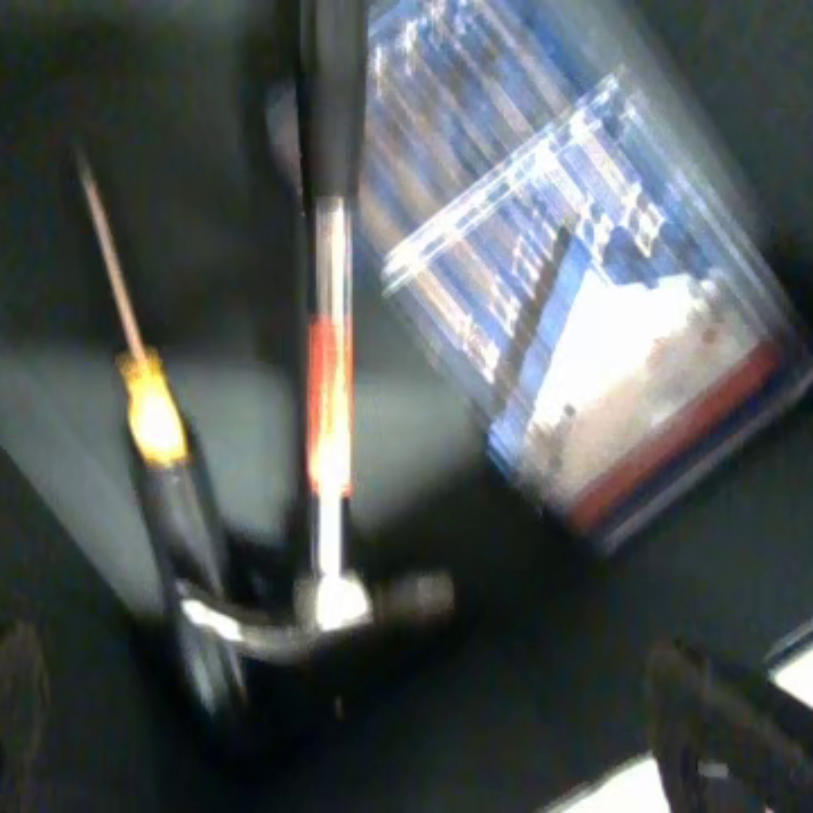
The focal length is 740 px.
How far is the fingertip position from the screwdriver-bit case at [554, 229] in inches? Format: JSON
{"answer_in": 5.1}

